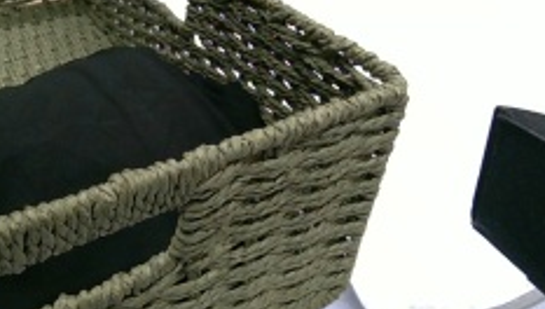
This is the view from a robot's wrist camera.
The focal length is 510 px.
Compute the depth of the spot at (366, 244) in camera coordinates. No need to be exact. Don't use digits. Eleven inches.
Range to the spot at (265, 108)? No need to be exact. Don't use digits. Ten inches.
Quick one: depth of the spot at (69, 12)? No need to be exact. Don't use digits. Seventeen inches.
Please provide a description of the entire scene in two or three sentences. A woven, olive-coloured basket with an opening in its side occupies much of the view, and dark fabric lies inside it. To the right, part of a black, angular object is visible at the edge of the photo. The background is very bright and almost entirely white.
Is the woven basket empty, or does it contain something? It contains something.
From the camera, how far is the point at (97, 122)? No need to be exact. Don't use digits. Eight inches.
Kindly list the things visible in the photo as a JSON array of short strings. ["woven basket", "dark fabric", "black angular object"]
